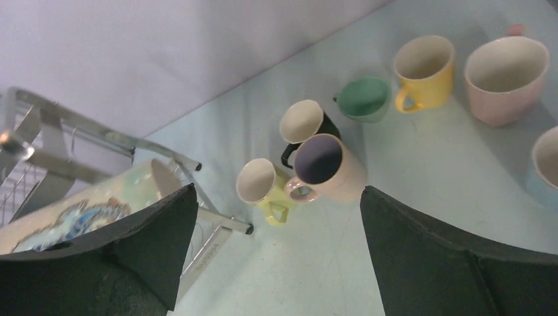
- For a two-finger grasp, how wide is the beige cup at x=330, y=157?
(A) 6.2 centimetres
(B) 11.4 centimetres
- B
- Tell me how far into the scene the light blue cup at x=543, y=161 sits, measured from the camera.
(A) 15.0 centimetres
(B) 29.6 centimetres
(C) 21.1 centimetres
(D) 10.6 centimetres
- B
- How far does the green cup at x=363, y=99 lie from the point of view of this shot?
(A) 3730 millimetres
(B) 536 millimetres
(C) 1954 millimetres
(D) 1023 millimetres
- B
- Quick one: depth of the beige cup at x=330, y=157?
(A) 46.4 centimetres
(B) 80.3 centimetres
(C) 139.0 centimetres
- A
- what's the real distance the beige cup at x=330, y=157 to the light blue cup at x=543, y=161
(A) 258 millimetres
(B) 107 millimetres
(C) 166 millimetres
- A
